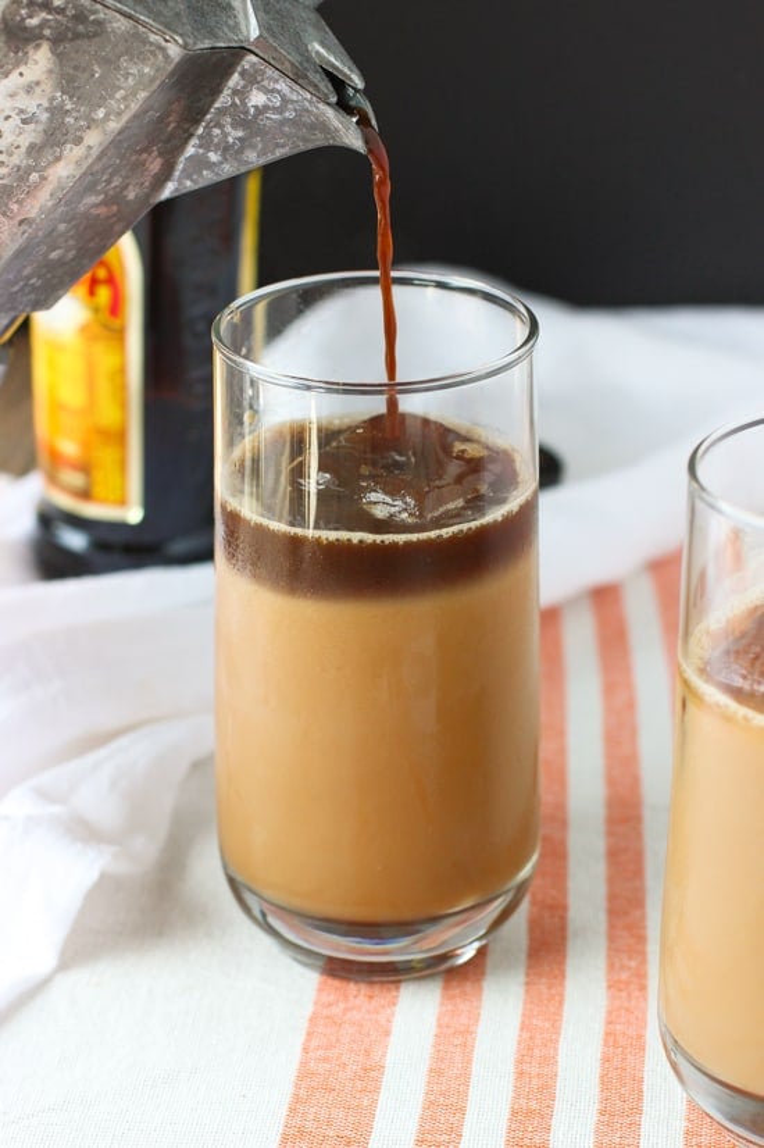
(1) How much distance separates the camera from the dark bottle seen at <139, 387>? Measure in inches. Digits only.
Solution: 28.2
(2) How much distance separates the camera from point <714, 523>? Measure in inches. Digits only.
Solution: 19.7
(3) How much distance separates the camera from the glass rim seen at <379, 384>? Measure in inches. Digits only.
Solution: 20.6
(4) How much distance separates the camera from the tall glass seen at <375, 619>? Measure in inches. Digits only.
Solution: 21.4
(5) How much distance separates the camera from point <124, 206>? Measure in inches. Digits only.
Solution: 21.8
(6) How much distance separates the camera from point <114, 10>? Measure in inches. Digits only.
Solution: 19.9
